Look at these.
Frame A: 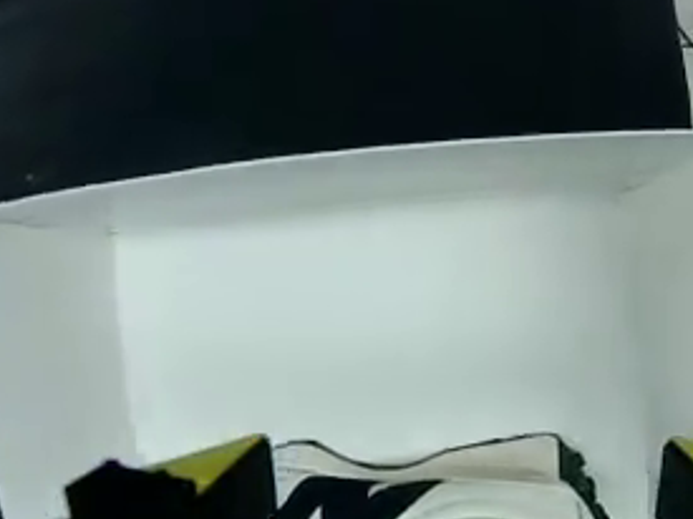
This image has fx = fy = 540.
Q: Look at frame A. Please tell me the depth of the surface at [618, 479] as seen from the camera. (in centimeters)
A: 27.6 cm or so.
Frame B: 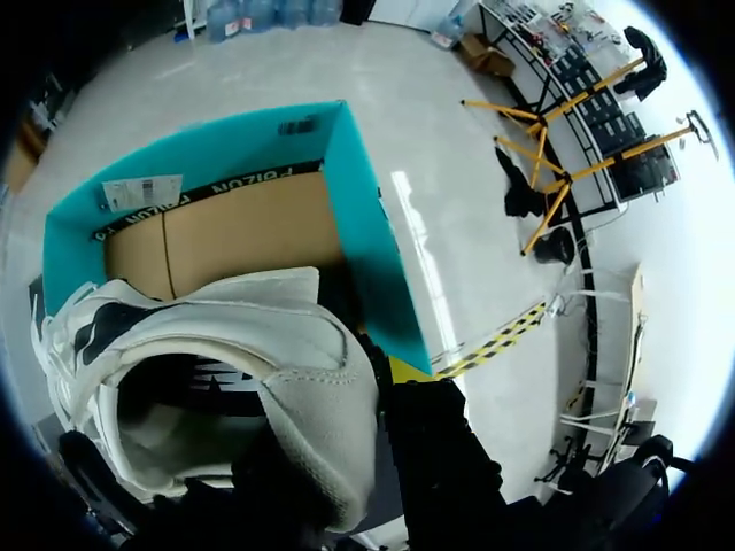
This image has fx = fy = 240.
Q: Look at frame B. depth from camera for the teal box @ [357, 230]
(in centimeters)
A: Somewhere near 25.7 cm.
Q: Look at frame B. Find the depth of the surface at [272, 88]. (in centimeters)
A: About 111.5 cm from the camera.
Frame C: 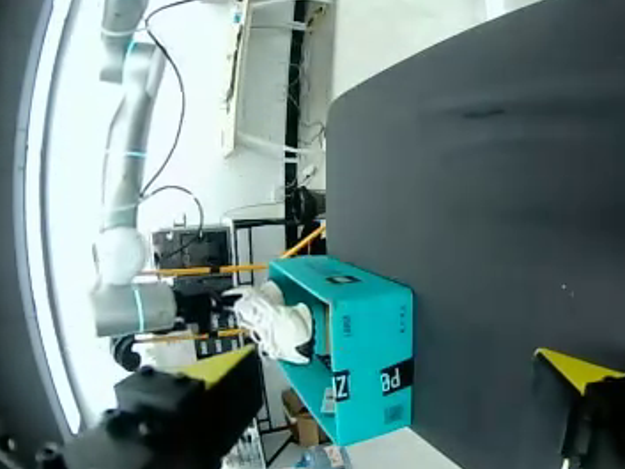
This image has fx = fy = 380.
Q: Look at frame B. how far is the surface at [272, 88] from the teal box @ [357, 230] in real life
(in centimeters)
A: It's about 150.9 cm.
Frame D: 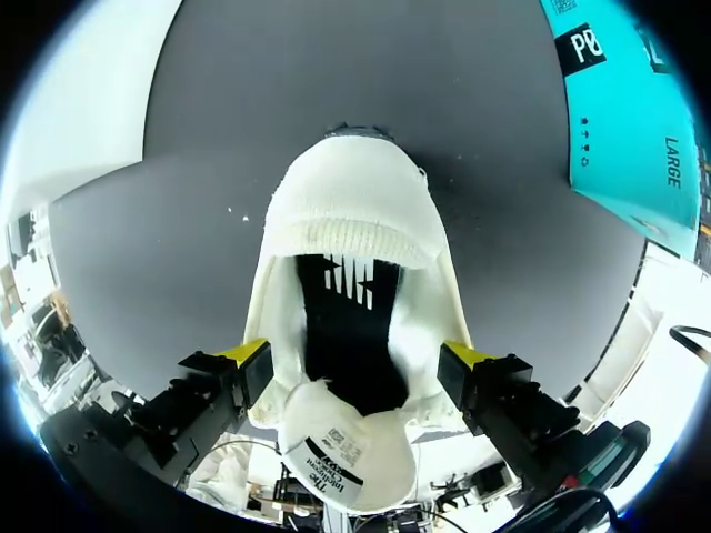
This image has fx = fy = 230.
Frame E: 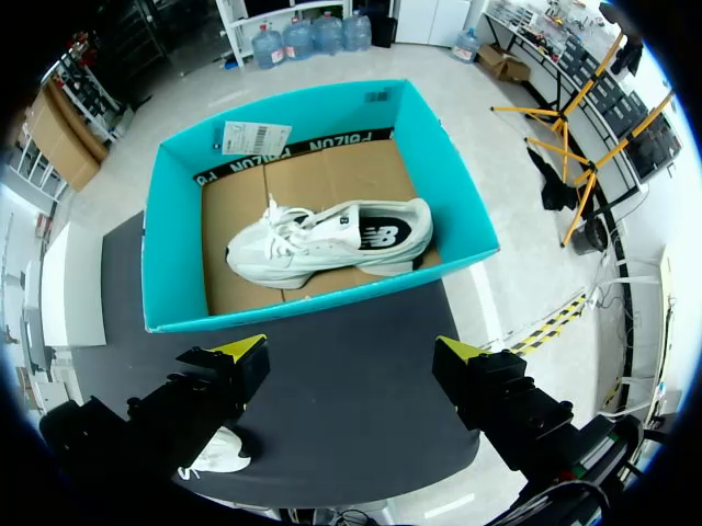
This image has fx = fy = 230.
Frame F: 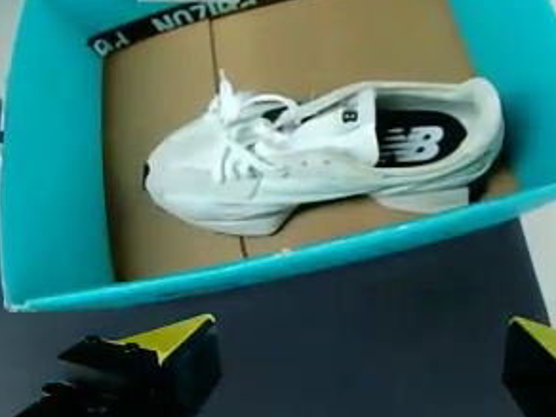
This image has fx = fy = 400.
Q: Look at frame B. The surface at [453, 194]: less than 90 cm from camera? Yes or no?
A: no
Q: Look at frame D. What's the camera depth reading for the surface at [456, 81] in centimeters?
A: Depth: 12.6 cm.
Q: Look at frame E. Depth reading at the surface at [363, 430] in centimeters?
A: The camera is 29.5 cm from the surface at [363, 430].
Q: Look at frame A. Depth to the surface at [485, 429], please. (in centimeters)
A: About 30.2 cm.
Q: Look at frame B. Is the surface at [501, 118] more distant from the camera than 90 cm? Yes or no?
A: yes
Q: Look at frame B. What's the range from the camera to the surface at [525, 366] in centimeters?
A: Depth: 142.5 cm.
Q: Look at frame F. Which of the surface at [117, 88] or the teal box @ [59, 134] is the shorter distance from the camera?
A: The teal box @ [59, 134].
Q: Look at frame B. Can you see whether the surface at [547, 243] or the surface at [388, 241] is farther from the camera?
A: The surface at [547, 243] sits farther back.
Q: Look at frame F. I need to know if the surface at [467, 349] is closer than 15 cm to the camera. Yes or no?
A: no
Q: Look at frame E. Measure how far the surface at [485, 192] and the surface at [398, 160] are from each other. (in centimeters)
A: Close to 117.8 cm.
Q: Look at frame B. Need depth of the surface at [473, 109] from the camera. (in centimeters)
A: Approximately 157.0 cm.
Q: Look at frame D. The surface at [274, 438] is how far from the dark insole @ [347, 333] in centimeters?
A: I'd say 28.5 cm.
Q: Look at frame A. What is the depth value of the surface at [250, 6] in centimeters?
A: The depth is 35.2 cm.
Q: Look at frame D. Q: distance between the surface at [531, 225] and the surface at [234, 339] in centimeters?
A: Around 29.8 cm, point to point.
